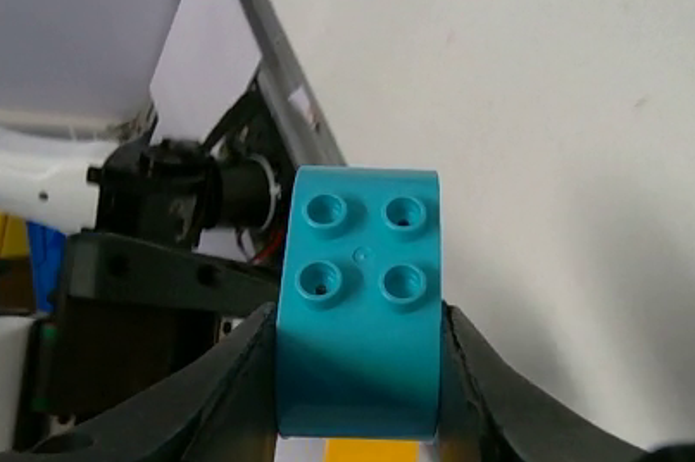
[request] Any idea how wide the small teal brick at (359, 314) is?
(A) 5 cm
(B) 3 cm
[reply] B
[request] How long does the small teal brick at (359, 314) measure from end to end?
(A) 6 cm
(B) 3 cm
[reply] A
